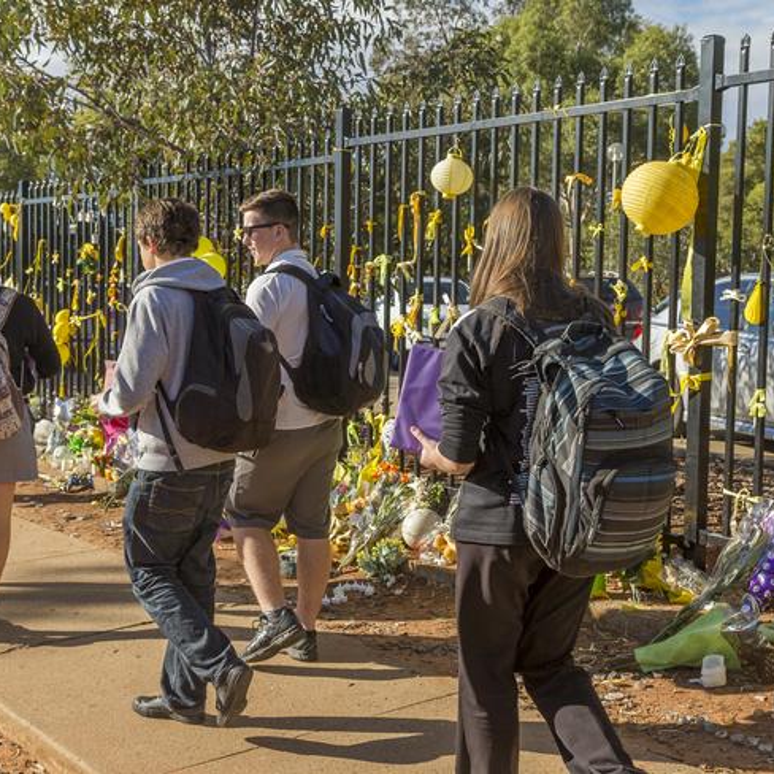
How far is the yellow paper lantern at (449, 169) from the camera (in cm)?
610.2
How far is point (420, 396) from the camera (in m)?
3.84
